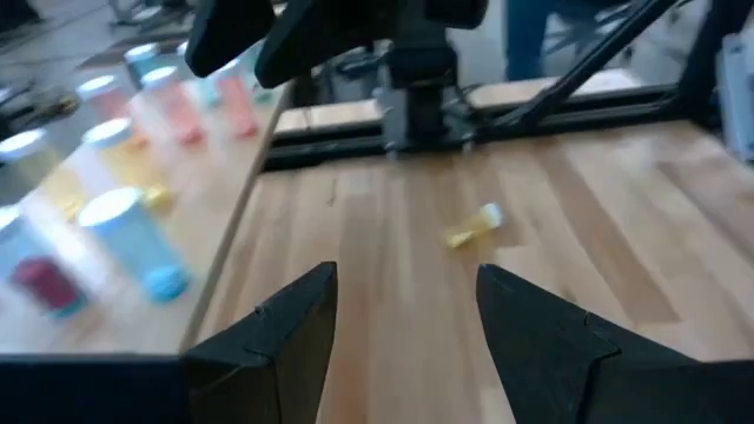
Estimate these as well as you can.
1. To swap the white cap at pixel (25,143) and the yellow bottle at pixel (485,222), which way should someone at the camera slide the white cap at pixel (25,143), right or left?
right
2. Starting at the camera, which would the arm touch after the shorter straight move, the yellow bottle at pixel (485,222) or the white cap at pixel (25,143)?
the white cap
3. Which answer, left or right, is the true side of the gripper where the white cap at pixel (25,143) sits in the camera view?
left
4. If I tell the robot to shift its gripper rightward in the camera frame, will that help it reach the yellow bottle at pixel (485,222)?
yes
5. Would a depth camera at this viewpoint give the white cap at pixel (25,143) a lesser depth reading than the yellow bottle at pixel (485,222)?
yes
